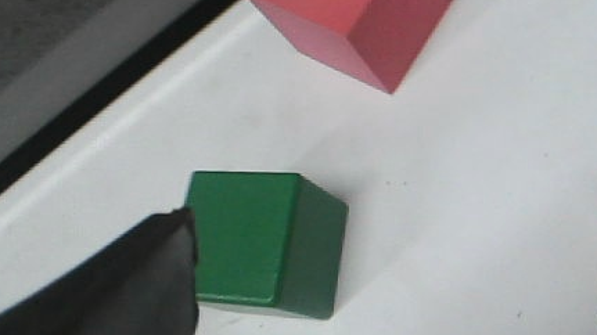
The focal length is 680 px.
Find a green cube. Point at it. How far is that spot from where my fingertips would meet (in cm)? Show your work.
Where the fingertips would meet: at (393, 292), depth: about 11.6 cm
Green cube: at (263, 244), depth: about 24.2 cm
Forward = object depth - fingertip depth = 24.2 - 11.6 = 12.6 cm
Right of the fingertips: about -4.6 cm
Down from the fingertips: about 1.9 cm
Straight-line distance = sqrt(forward^2 + right^2 + down^2) = sqrt(12.6^2 + (-4.6)^2 + 1.9^2) = 13.5 cm
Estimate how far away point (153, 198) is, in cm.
32.5
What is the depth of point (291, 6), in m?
0.272
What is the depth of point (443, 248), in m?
0.270
